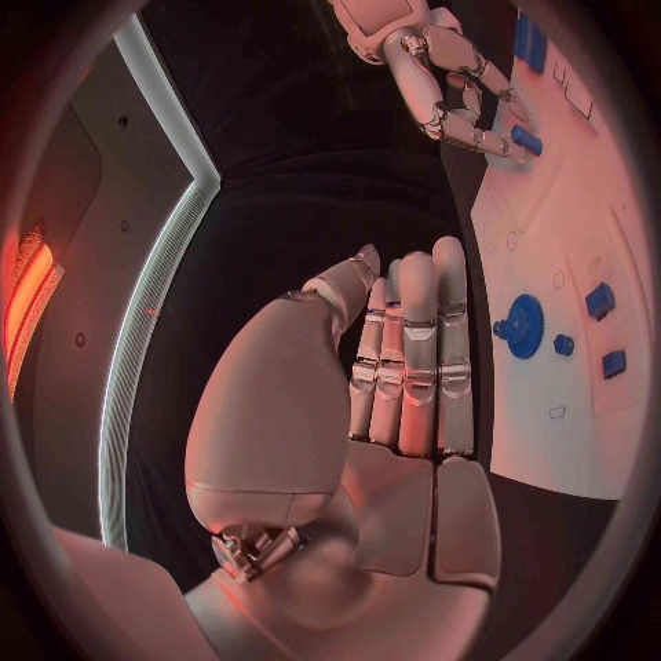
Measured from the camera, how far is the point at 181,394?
29.45 inches

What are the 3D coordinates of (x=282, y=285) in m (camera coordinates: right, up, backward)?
(-0.200, 0.142, -0.726)

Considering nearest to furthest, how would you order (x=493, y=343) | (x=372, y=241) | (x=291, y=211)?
1. (x=493, y=343)
2. (x=372, y=241)
3. (x=291, y=211)

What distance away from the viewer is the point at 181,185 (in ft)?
3.882

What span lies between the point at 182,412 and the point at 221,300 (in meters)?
0.500

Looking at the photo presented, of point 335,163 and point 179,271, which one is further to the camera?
point 179,271

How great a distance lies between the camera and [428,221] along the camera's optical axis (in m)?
0.609

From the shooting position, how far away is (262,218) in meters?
0.950

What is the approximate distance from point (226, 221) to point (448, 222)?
1.348 m

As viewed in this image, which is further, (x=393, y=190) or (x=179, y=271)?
(x=179, y=271)

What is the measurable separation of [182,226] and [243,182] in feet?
2.083

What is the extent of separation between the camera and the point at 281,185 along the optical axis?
1.011 meters

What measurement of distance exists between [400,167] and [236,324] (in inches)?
38.31

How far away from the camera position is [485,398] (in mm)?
237

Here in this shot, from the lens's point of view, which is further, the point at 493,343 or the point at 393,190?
the point at 393,190

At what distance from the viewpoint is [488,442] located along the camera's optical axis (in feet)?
0.671

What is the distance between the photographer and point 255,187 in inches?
44.93

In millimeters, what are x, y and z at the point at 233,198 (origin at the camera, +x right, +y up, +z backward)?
(-792, 836, -1223)

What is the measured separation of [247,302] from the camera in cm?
76.9

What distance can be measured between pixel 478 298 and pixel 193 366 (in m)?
1.106

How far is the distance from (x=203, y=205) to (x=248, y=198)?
0.729 meters

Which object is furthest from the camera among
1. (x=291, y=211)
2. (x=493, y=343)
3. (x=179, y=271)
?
(x=179, y=271)

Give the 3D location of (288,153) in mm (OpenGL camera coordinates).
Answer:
(-338, 1079, -1159)
